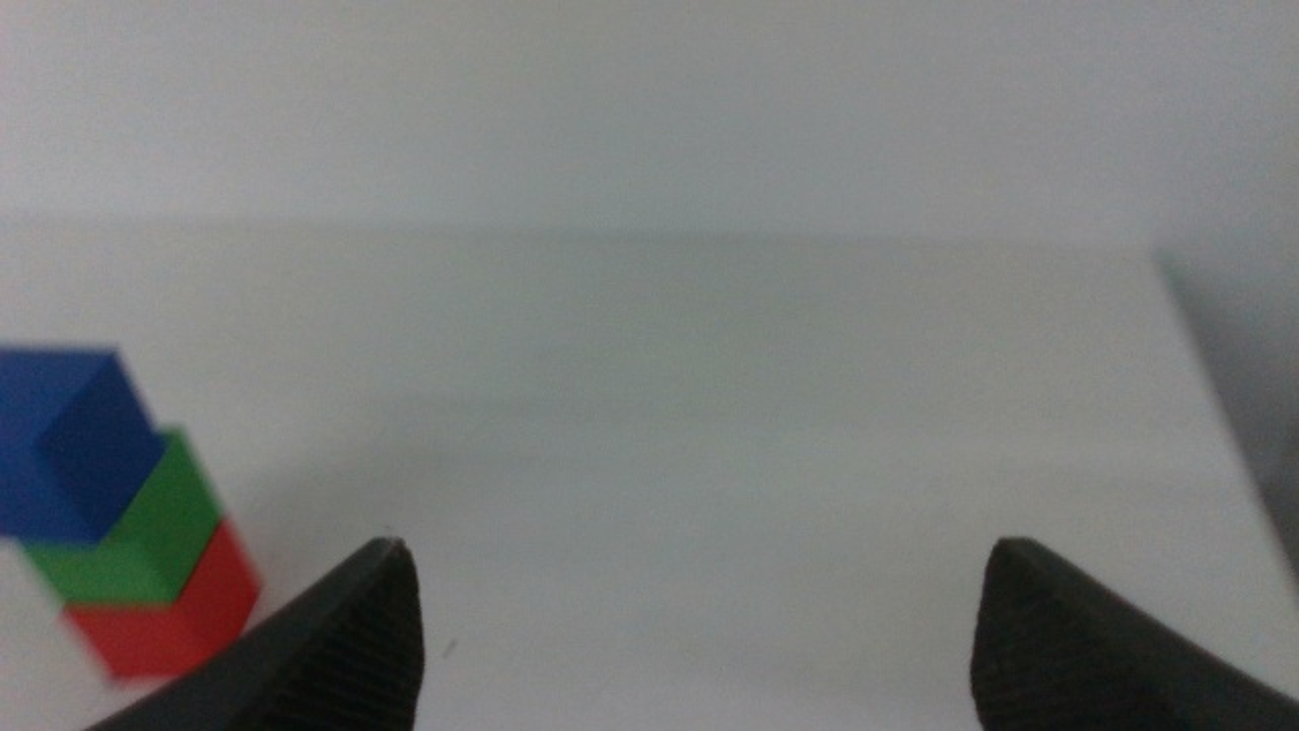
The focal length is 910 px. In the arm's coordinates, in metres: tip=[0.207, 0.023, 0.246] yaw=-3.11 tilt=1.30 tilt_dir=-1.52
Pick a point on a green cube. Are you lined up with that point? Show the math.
Green cube: pixel (132, 569)
Going straight down, the gripper lands: below the picture
Error right in the picture ≈ -0.213 m
Error up in the picture ≈ 0.159 m
Picture right, in the arm's axes = (cos(yaw), sin(yaw)) = (cos(-3.11), sin(-3.11)) = (-1.000, -0.032)
Picture up, in the arm's axes = (-sin(yaw), cos(yaw)) = (0.032, -1.000)
Move = error right · picture right + error up · picture up = -0.213 · (-1.000, -0.032) + 0.159 · (0.032, -1.000) = (0.218, -0.152) m
New position = tip + move = (0.207, 0.023) + (0.218, -0.152) = (0.425, -0.129) m
Length of the move = √(0.218² + (-0.152)²) = 0.266 m
Lined up (within 0.02 m)? 0.266 ≥ 0.02, so no
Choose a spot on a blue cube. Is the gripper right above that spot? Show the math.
Blue cube: pixel (78, 437)
Going straight down, the gripper lands: below the picture
Error right in the picture ≈ -0.210 m
Error up in the picture ≈ 0.163 m
Picture right, in the arm's axes = (cos(yaw), sin(yaw)) = (cos(-3.11), sin(-3.11)) = (-1.000, -0.032)
Picture up, in the arm's axes = (-sin(yaw), cos(yaw)) = (0.032, -1.000)
Move = error right · picture right + error up · picture up = -0.210 · (-1.000, -0.032) + 0.163 · (0.032, -1.000) = (0.215, -0.156) m
New position = tip + move = (0.207, 0.023) + (0.215, -0.156) = (0.422, -0.133) m
Length of the move = √(0.215² + (-0.156)²) = 0.266 m
Lined up (within 0.02 m)? 0.266 ≥ 0.02, so no
